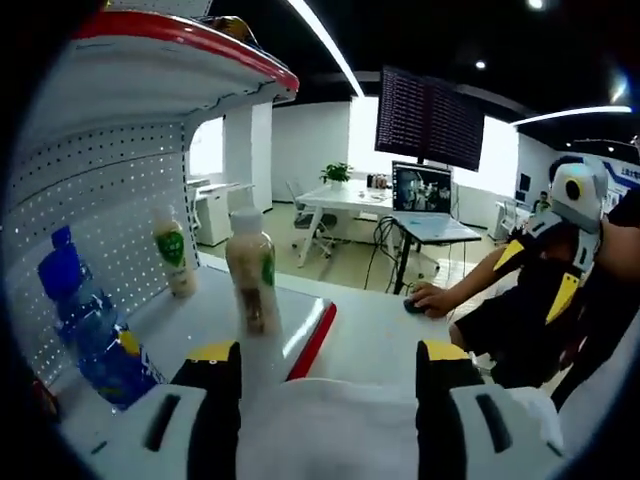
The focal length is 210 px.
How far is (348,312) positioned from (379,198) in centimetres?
186.3

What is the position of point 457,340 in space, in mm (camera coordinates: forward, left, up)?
(771, -610, -454)

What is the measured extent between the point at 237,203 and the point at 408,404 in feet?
14.10

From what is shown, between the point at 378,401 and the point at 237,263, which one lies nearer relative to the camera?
the point at 378,401

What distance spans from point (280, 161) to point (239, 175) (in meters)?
1.21

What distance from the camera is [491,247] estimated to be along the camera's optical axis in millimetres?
2937

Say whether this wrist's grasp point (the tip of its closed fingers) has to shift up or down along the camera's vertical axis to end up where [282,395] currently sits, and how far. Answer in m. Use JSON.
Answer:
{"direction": "down", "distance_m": 0.078}

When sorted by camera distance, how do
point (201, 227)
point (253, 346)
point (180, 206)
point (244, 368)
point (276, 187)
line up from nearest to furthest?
1. point (244, 368)
2. point (253, 346)
3. point (180, 206)
4. point (201, 227)
5. point (276, 187)

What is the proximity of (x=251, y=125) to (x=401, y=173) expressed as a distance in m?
3.61

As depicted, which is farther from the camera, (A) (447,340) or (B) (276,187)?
(B) (276,187)

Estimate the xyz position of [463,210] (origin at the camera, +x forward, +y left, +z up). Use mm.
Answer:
(3718, -2860, 688)

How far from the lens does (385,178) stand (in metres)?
2.91

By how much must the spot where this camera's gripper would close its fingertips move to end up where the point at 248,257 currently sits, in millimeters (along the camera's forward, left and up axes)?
(103, 86, 34)

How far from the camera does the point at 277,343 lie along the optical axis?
0.27 meters

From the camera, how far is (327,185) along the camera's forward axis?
110.76 inches

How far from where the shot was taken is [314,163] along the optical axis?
442.9 cm

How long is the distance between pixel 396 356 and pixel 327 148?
14.707 ft

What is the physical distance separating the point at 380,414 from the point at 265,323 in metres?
0.19

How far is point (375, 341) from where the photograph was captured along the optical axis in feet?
1.53

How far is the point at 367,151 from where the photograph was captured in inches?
158.99

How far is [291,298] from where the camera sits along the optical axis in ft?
1.21

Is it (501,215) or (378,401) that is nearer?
(378,401)

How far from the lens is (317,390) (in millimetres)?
149

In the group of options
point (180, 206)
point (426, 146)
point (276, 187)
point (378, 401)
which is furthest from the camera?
point (276, 187)

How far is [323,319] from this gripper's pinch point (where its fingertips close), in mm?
207

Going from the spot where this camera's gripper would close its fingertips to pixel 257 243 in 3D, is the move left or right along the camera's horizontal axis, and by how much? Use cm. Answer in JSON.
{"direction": "left", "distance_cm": 7.7}

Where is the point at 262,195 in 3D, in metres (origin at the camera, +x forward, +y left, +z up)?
(4.115, 1.323, 0.981)
